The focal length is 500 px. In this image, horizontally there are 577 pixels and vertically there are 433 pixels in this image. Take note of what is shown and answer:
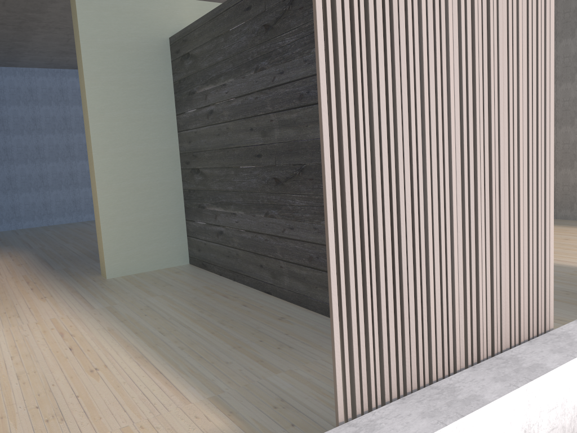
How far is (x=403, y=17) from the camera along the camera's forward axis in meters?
1.43

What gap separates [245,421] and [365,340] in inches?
28.8

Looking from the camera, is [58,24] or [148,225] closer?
[148,225]

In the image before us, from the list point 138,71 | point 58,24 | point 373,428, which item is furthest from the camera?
point 58,24

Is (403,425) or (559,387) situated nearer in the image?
(403,425)

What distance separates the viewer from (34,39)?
678cm

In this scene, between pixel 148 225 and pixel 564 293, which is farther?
pixel 148 225

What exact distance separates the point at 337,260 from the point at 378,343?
281mm

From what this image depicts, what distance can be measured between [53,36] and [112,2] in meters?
2.94

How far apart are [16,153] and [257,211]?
679 cm

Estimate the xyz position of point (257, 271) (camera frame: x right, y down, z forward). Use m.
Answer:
(-0.23, 0.41, 3.76)

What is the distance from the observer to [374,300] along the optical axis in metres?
1.45

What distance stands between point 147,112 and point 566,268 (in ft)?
12.3

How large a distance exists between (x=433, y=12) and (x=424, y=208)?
1.96 feet

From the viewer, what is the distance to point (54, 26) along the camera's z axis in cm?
625

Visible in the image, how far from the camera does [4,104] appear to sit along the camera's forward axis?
27.9 ft

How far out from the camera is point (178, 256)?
4842mm

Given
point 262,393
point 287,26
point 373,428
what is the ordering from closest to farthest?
point 373,428 → point 262,393 → point 287,26

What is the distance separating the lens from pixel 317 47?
1294 mm

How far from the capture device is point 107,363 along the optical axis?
8.44 feet

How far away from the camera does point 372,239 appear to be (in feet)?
4.68

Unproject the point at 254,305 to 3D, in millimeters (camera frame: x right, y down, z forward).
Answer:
(-229, 606, 3414)

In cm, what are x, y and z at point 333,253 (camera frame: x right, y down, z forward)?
(12, 10, 135)
